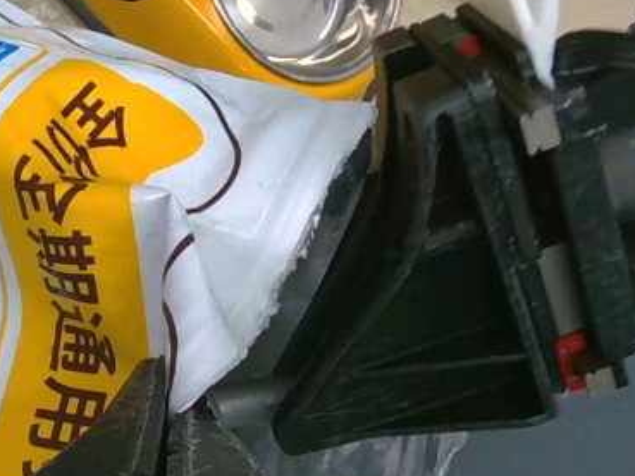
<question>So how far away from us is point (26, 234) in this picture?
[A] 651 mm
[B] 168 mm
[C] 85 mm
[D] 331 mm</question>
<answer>B</answer>
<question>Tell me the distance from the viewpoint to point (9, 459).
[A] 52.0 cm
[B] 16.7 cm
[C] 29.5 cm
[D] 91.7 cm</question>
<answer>B</answer>
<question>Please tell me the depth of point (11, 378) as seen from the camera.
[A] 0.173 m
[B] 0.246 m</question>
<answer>A</answer>
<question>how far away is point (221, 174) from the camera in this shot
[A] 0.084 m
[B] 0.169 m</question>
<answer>B</answer>
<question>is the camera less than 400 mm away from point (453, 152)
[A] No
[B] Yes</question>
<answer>B</answer>
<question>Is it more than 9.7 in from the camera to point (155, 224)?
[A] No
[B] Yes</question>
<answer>A</answer>
